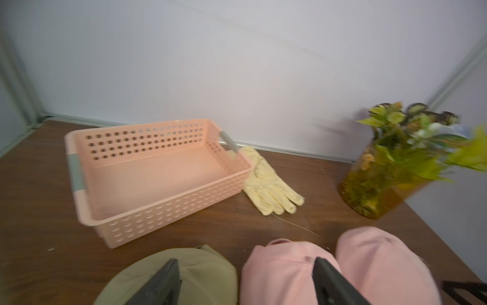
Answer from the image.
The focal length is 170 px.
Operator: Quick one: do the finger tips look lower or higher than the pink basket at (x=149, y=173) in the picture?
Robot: Lower.
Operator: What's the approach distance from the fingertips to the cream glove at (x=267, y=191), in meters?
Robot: 0.305 m.
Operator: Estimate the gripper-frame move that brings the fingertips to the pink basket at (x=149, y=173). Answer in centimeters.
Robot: Left by 21.5 cm, down by 10.2 cm and forward by 27.9 cm.
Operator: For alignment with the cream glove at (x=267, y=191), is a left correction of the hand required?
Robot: No.
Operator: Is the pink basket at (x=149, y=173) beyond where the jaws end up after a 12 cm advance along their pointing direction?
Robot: Yes.
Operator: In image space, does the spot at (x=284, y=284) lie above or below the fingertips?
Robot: Below.
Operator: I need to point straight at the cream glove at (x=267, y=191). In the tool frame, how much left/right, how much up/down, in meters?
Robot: Right by 0.063 m and down by 0.168 m.
